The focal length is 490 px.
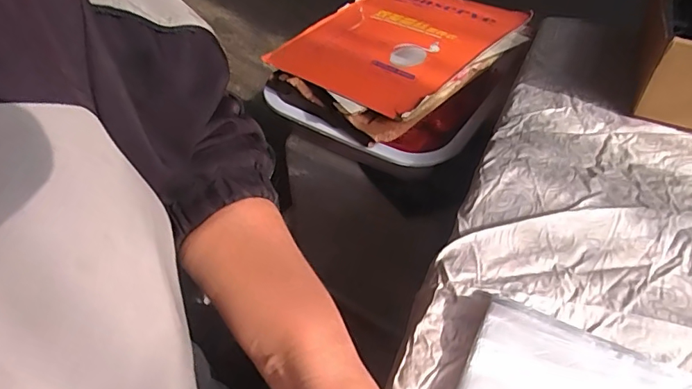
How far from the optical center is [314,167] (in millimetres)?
719

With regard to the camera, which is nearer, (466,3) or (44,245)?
(44,245)

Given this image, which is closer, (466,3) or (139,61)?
(139,61)

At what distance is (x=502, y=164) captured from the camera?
469 millimetres

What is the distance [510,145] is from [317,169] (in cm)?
31.2

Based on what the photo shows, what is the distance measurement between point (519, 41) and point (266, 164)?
0.47 metres

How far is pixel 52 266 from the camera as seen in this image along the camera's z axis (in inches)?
7.04

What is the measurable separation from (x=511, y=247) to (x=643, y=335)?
0.11 meters

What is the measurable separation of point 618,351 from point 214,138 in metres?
0.30

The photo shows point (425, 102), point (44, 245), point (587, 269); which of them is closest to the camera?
point (44, 245)

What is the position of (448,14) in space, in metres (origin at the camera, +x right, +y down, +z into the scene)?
(0.150, -0.266, 0.711)

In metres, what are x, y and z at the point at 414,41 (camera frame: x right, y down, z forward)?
(0.093, -0.211, 0.665)

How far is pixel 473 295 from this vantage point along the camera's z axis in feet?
1.21

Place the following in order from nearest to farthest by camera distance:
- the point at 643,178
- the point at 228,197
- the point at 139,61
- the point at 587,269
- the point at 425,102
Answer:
1. the point at 139,61
2. the point at 228,197
3. the point at 587,269
4. the point at 643,178
5. the point at 425,102

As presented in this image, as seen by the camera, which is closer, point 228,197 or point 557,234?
point 228,197

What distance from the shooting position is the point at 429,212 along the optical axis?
62.5 cm

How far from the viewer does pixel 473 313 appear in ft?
1.17

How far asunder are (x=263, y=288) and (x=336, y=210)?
0.46m

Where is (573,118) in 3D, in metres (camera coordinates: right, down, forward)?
(0.238, -0.080, 0.504)

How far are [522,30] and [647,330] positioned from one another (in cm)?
46.8

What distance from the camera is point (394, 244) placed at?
685 millimetres

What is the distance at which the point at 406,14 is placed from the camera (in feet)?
2.35

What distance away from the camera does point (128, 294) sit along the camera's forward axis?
20.0 centimetres
